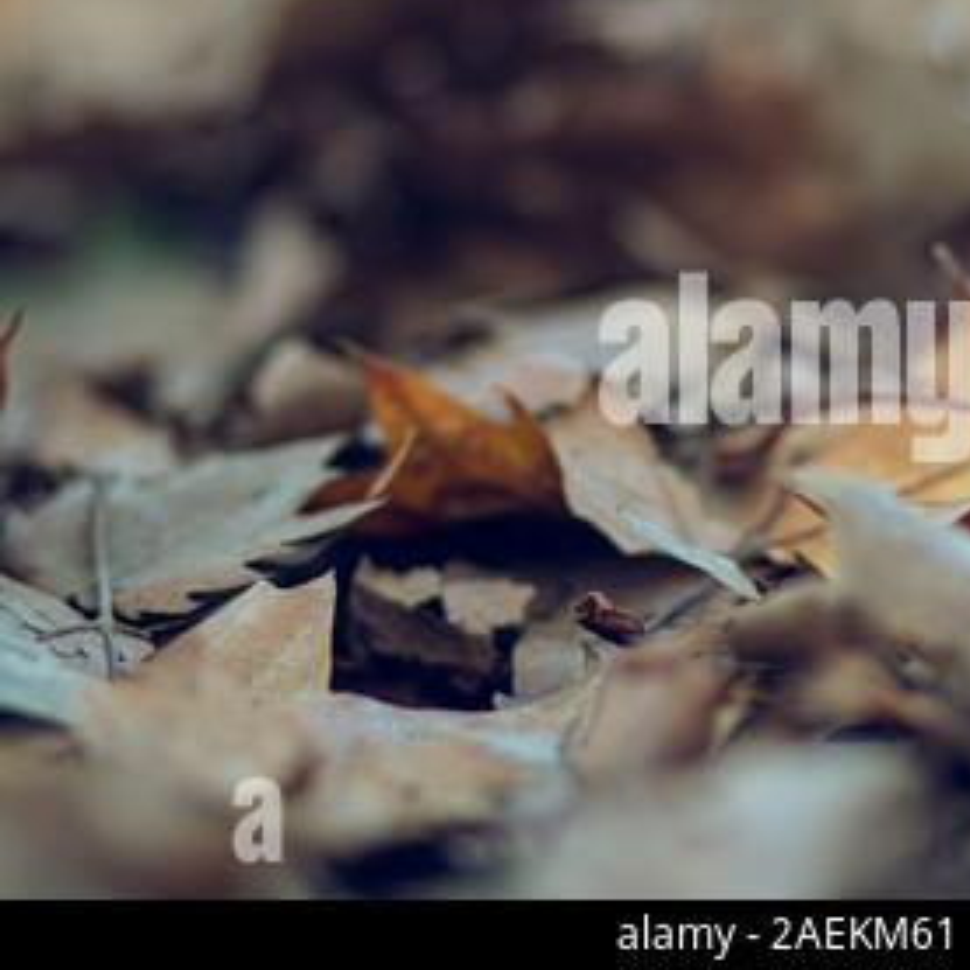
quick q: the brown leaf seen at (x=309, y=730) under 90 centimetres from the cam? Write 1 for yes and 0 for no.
1
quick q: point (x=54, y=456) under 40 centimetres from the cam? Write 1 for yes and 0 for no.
0
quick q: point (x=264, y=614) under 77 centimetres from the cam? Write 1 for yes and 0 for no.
1
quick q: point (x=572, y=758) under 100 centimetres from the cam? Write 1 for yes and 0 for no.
1
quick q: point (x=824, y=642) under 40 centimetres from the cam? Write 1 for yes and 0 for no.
0
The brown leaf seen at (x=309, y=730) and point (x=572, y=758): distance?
About 4.7 centimetres
